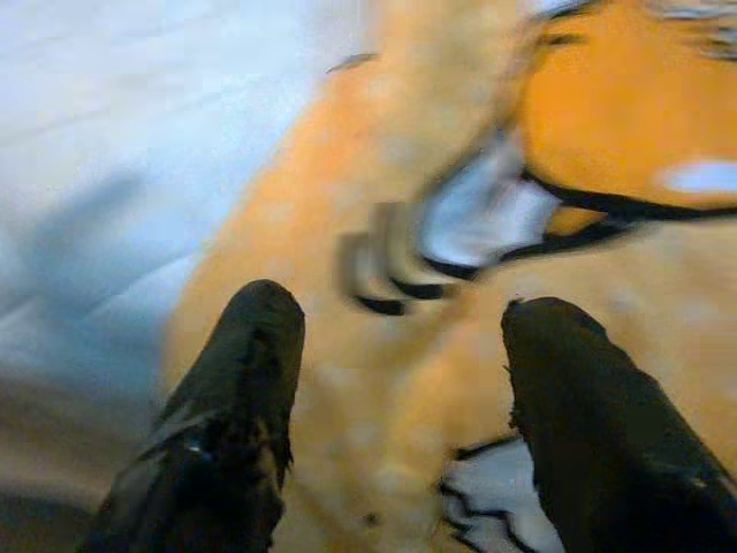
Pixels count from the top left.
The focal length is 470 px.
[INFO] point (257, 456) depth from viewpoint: 66 millimetres.
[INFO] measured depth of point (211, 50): 313 millimetres.
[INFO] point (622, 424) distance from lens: 64 millimetres.
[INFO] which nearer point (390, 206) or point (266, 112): Point (390, 206).
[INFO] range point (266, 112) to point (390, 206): 129 millimetres.
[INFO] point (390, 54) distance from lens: 195 millimetres.
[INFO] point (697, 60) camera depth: 178 millimetres.
